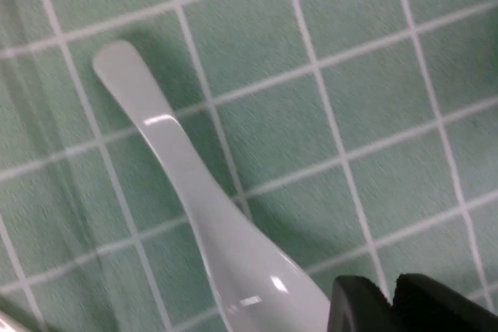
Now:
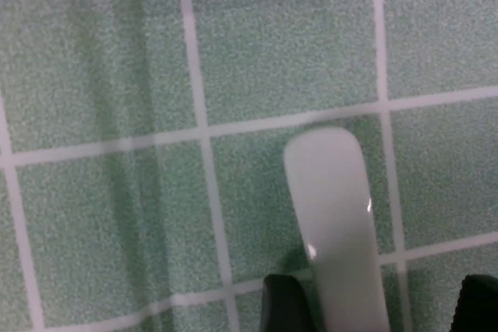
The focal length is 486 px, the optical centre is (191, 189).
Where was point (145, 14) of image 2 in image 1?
out of view
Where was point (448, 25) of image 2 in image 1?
out of view
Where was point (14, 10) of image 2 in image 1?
out of view
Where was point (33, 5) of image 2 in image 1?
out of view
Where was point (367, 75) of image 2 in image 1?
out of view
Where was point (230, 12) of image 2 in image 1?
out of view
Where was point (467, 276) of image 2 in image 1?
on the gripper
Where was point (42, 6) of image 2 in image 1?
out of view
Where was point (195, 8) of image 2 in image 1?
out of view
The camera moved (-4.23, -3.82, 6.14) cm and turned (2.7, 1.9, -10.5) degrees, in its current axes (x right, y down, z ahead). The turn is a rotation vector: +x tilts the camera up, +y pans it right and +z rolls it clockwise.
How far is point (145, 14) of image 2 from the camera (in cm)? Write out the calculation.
Match in image 1: out of view, so can't triangulate
Estimated depth ≈ 9.7 cm
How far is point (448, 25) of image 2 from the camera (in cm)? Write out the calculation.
Match in image 1: out of view, so can't triangulate
Estimated depth ≈ 11.2 cm
